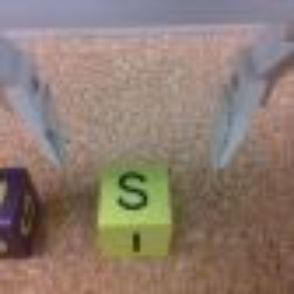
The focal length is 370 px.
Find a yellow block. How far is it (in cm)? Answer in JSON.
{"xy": [134, 211], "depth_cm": 17.1}
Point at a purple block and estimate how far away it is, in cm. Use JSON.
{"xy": [19, 197], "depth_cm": 17.5}
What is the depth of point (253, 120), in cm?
25.7
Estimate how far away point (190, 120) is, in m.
0.26
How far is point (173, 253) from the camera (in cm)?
19.4
